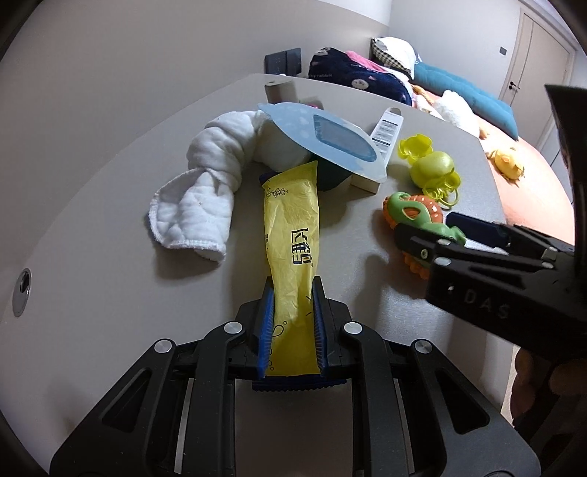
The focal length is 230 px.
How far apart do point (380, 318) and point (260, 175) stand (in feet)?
0.46

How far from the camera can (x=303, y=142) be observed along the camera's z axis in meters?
0.13

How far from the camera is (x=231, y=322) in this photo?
8.1 centimetres

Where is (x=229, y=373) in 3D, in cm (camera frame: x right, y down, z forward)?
(-2.2, 4.6, 6.6)

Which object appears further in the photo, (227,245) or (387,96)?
(387,96)

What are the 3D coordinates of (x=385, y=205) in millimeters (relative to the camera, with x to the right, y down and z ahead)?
(72, -25, 167)

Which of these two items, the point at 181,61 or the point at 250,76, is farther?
the point at 250,76

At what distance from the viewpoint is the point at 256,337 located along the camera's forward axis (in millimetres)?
75

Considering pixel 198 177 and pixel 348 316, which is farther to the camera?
pixel 198 177

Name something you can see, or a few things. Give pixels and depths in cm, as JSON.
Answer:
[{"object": "empty blue blister pack", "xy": [323, 139], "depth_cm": 14.7}, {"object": "rolled white cloth", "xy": [204, 183], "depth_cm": 15.1}, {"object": "grey table", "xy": [108, 239], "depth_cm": 15.6}, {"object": "long yellow plastic wrapper", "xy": [291, 235], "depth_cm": 12.2}]

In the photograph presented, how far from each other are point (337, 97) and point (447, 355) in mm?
377

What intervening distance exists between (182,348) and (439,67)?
311.0 cm

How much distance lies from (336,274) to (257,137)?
125 mm

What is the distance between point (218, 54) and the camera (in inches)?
11.73

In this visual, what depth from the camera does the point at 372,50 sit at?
1.24 m

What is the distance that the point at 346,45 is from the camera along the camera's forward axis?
2.573 ft

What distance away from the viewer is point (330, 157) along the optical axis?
0.452 ft

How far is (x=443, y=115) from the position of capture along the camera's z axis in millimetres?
764
